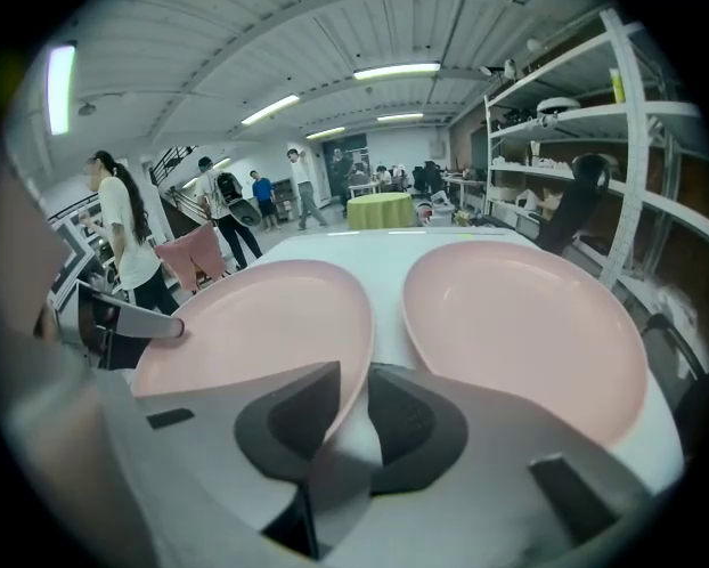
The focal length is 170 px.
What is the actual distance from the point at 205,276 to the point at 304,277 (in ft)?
6.89

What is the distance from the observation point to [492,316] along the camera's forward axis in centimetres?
14.4

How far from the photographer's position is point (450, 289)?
0.19m

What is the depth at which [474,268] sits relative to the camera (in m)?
0.20

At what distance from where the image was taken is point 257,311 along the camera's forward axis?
0.16 meters

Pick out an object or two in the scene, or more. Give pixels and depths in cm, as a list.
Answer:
- large pink plate [262, 326]: 15.0 cm

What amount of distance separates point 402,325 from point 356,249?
0.21 meters

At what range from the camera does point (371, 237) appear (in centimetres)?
37.1

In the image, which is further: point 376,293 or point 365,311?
point 376,293

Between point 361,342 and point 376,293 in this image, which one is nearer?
point 361,342

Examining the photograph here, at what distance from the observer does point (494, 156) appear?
158.8cm

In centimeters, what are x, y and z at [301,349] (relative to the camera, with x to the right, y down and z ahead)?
(-4.3, 5.4, 13.4)

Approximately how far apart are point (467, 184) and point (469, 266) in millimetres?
3943

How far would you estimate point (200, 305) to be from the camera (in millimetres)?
158

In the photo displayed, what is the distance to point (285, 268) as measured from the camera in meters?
0.19

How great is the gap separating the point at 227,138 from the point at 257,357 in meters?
5.42

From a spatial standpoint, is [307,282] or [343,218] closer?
[307,282]

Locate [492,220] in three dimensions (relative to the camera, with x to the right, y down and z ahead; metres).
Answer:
(0.875, -0.391, 0.873)
